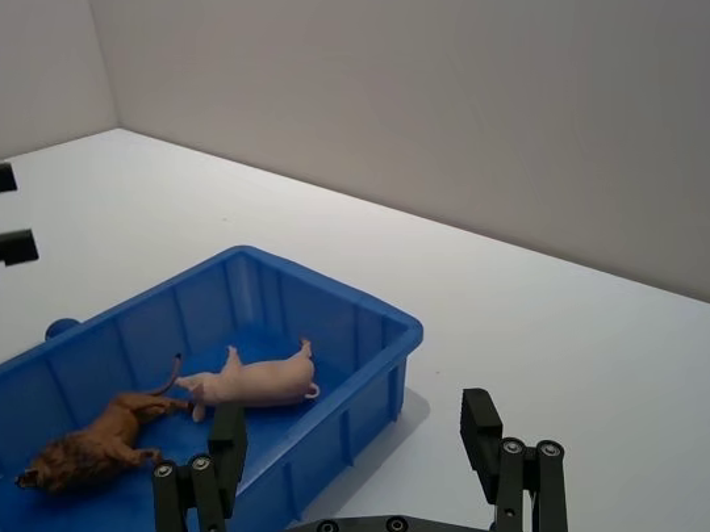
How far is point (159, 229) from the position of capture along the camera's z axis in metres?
0.600

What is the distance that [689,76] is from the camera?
406 millimetres

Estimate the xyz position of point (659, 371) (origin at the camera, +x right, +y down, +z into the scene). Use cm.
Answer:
(22.6, 7.9, 38.8)

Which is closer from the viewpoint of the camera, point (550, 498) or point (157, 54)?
point (550, 498)

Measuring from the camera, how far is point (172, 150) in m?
0.809

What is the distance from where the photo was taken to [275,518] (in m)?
0.269

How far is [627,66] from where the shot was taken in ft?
1.405

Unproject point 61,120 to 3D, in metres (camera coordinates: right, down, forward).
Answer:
(-0.489, -0.243, 0.845)

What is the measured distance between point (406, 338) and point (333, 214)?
1.048 feet

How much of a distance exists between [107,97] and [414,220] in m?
0.628

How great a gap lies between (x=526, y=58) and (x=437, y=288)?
222 mm

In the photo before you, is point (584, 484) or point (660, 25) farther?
point (660, 25)

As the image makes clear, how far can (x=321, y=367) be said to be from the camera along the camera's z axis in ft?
1.287

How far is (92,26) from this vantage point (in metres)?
0.832

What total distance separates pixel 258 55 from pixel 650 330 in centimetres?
53.8

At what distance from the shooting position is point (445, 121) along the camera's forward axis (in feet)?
1.800

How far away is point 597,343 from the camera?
41.5cm

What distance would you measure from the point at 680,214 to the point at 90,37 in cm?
87.2

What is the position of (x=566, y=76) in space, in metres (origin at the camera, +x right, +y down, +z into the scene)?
(0.184, -0.165, 0.460)

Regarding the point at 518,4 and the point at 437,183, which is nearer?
the point at 518,4

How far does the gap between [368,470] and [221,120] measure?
595 mm

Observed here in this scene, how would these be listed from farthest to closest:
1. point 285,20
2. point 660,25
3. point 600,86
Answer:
point 285,20
point 600,86
point 660,25

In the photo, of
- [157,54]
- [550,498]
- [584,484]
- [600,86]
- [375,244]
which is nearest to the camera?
[550,498]
